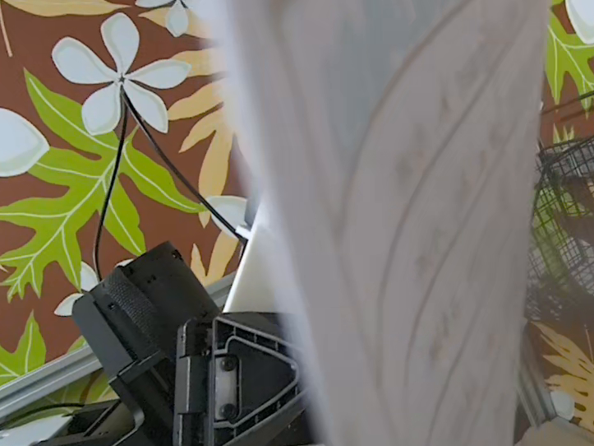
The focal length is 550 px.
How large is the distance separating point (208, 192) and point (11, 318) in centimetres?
26.4

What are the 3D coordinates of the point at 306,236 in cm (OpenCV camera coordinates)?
(0.2, 0.1, 6.3)

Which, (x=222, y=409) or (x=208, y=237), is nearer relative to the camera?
(x=222, y=409)

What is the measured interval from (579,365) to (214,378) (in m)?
0.632

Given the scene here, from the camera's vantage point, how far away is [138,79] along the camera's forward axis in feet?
2.603

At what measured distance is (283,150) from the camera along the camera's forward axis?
0.059m

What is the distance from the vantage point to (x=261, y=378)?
28.0 centimetres

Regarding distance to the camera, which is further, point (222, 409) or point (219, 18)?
point (222, 409)

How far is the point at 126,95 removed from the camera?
2.590ft

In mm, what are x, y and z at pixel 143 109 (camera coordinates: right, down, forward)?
(-186, -136, 793)

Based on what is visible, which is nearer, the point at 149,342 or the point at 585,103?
the point at 149,342

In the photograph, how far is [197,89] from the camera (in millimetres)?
805

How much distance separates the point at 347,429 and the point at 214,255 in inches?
29.41

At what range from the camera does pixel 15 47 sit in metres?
0.771

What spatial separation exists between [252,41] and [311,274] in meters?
0.023

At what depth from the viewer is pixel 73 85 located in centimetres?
78.0

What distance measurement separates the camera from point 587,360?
699mm

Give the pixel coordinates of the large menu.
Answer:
(416, 182)
